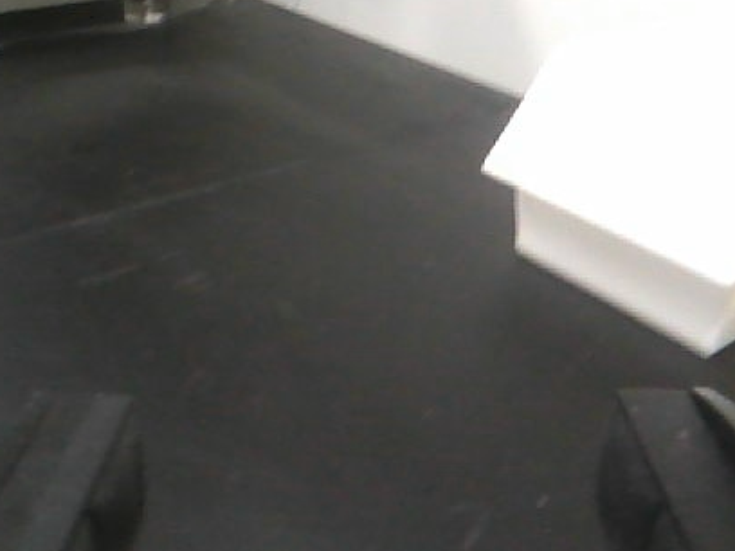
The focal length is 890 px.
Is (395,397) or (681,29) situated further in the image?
(681,29)

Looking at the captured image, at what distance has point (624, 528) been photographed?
0.10 m

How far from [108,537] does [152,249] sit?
1.467ft

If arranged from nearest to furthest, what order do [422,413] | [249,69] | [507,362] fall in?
1. [422,413]
2. [507,362]
3. [249,69]

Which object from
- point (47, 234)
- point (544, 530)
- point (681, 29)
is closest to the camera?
point (544, 530)

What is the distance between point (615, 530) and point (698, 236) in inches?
12.84

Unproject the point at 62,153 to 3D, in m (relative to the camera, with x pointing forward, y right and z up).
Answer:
(0.644, -0.221, 0.089)

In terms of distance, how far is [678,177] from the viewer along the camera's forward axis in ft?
1.37

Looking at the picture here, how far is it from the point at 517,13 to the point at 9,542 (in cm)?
72.7

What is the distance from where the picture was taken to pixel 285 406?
40.7 centimetres

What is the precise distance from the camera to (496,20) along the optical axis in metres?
0.77

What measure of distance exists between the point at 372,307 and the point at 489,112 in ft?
1.06

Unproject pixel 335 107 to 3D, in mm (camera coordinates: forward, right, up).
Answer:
(771, -28, 148)

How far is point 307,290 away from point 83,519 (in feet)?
1.34

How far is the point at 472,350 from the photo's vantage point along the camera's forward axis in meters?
0.46

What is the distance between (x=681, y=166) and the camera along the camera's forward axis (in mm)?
416

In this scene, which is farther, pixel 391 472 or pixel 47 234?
pixel 47 234

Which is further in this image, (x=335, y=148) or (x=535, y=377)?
(x=335, y=148)

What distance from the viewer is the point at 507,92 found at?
783mm

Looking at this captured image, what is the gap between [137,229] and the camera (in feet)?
1.80

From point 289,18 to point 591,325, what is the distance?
0.63 m

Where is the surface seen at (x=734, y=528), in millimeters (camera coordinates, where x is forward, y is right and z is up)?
(87, 35, -24)

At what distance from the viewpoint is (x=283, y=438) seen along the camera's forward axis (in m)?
0.39
